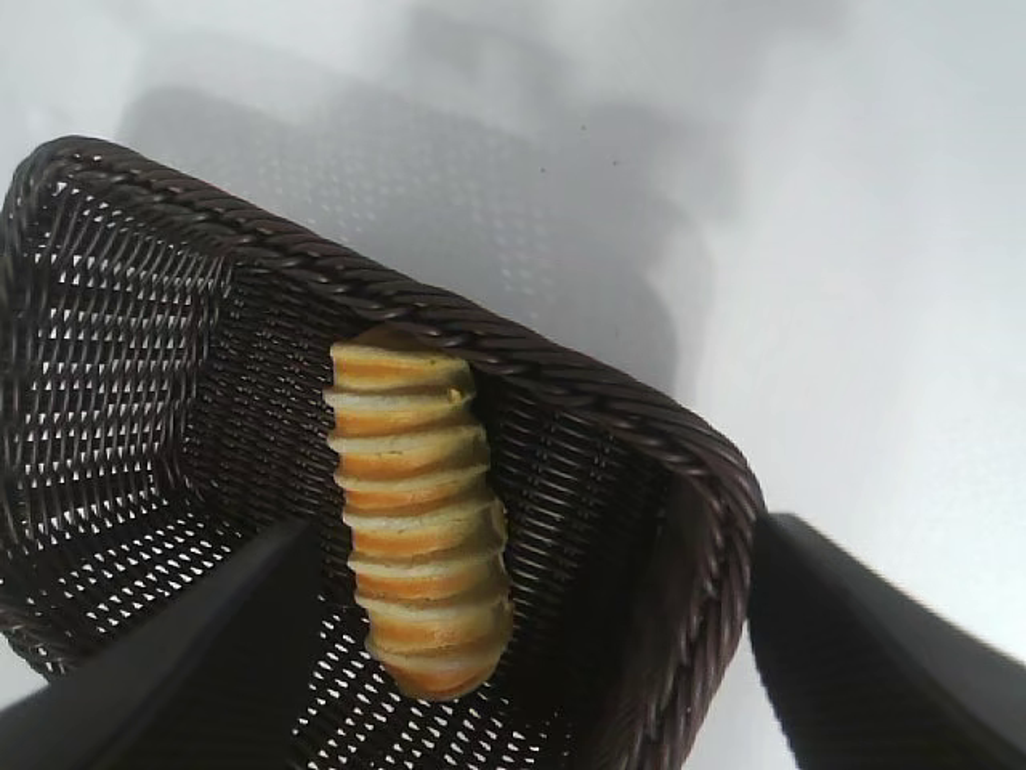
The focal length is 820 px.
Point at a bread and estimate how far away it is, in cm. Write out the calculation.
Location: (425, 517)
Endpoints: (348, 524), (497, 498)
Size in the image = √((497 - 348)² + (524 - 498)²) = 151 px
Actual size ≈ 5.5 cm
Depth = focal length × actual size / size in the image = 820 × 5.5 / 151 = 29.9 cm
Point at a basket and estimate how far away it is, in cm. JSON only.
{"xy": [172, 316], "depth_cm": 35.7}
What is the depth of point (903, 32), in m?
0.296
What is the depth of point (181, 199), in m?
0.265
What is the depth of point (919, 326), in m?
0.292
